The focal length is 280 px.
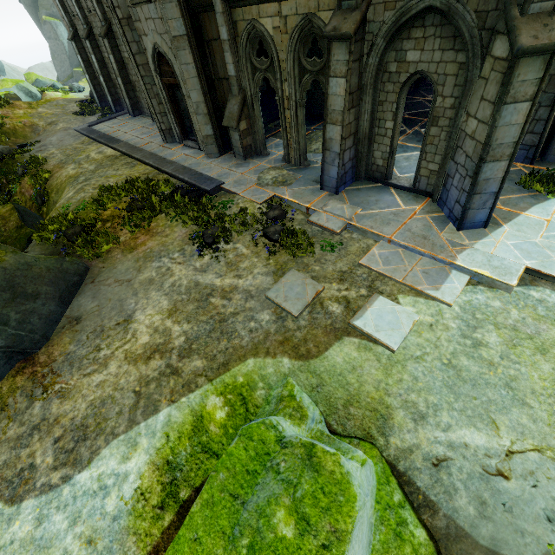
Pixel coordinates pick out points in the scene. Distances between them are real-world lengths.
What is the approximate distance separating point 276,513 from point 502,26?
844cm

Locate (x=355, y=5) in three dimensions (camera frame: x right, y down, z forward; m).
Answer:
(1.76, -6.09, 6.22)

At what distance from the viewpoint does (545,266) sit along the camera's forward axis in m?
5.89

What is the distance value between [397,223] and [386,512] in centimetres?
624

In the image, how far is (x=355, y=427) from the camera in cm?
462

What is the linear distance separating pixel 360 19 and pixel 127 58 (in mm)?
17191

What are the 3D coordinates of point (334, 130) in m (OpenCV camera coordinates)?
(1.61, -4.16, 7.85)

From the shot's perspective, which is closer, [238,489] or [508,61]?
[238,489]

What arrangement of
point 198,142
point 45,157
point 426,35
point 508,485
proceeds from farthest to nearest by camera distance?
point 45,157, point 198,142, point 426,35, point 508,485

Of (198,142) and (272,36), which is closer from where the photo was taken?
(272,36)

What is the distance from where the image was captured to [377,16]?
20.6 ft

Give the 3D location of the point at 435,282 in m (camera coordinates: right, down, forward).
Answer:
(3.50, 0.11, 6.14)

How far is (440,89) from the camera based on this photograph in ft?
21.4

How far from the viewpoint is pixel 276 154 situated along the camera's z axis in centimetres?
1174

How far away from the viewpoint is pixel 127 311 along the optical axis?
7.14 meters

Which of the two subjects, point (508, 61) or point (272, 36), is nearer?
point (508, 61)

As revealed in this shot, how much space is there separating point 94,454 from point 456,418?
20.1ft

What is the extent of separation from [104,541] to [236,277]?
210 inches

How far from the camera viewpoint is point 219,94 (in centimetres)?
1147

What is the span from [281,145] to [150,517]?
12716 millimetres

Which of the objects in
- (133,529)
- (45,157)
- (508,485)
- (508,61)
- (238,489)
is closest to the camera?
(238,489)

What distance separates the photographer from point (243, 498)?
139 inches

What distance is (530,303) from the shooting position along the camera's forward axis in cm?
558
